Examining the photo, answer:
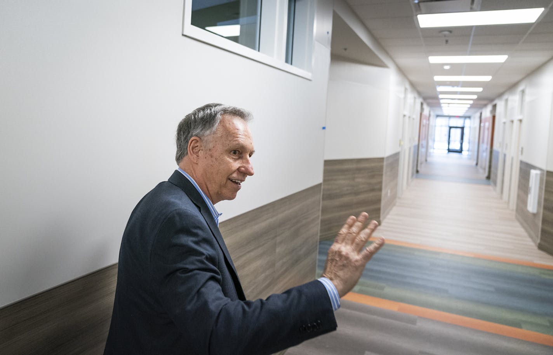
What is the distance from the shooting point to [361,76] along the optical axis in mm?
7367

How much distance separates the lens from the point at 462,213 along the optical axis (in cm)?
946

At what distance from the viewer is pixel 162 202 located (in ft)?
3.99

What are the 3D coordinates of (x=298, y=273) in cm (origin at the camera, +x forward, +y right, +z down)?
(379, 20, 86)

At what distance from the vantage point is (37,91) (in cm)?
122

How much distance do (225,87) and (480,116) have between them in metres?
23.1

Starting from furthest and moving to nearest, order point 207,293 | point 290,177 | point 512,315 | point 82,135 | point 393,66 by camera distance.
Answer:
point 393,66 → point 512,315 → point 290,177 → point 82,135 → point 207,293

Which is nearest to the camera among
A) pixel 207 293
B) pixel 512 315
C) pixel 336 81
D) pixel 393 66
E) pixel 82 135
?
pixel 207 293

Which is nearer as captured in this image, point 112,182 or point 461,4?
point 112,182

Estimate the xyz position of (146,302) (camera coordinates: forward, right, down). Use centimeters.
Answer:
(121, -37, 36)

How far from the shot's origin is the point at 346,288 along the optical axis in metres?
1.21

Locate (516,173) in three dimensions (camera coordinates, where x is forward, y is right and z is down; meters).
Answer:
(9.61, 5.47, -0.10)

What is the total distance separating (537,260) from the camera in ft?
20.2

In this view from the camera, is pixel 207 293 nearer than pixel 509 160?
Yes

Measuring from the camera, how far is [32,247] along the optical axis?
1253mm

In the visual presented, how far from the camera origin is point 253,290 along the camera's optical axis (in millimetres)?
2834

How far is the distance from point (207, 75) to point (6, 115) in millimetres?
1096

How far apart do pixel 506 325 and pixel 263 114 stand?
3109mm

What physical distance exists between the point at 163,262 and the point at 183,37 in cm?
118

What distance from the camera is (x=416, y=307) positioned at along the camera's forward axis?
4.28 metres

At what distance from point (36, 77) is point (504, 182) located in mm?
12006

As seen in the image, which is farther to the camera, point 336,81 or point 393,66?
point 393,66

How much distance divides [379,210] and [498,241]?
2.07 metres
